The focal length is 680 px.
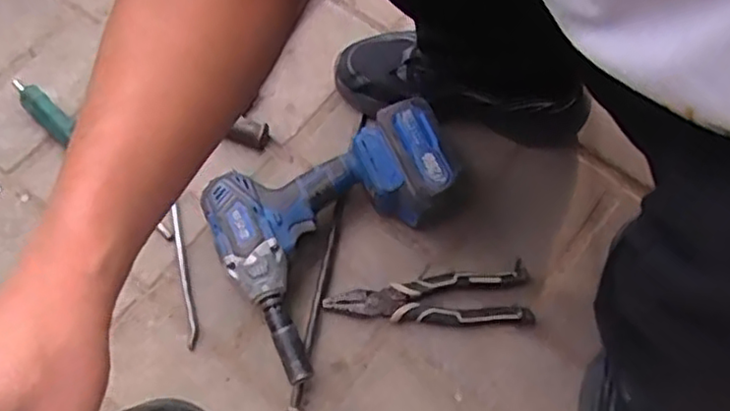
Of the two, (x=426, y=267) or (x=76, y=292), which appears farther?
(x=426, y=267)

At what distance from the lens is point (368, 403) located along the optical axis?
0.623 m

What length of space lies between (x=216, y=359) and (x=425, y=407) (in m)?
0.198

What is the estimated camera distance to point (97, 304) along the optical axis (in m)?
0.286

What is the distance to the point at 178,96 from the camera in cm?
33.5

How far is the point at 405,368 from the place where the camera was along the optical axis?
63.3 cm

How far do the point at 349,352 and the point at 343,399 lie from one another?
0.140 ft

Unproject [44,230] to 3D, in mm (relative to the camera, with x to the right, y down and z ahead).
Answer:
(-140, 11, 298)

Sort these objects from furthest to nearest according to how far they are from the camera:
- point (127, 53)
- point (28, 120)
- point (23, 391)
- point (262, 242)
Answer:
1. point (28, 120)
2. point (262, 242)
3. point (127, 53)
4. point (23, 391)

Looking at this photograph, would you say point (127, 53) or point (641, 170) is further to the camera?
point (641, 170)

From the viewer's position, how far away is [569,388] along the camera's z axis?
0.629 m

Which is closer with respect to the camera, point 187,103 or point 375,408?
point 187,103

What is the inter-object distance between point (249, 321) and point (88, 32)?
391 millimetres

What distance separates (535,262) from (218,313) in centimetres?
31.6

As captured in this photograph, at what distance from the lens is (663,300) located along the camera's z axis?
1.055ft

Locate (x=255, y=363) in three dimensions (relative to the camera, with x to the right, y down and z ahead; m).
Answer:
(-0.102, 0.147, 0.634)

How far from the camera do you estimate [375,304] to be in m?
0.643

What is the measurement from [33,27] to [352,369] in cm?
51.7

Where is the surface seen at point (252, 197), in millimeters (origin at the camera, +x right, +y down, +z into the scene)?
(-107, -8, 646)

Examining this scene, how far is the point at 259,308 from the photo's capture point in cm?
61.8

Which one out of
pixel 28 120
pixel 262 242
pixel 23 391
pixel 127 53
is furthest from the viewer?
pixel 28 120

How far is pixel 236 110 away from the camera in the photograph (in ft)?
1.249

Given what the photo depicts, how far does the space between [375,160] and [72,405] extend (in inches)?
16.74
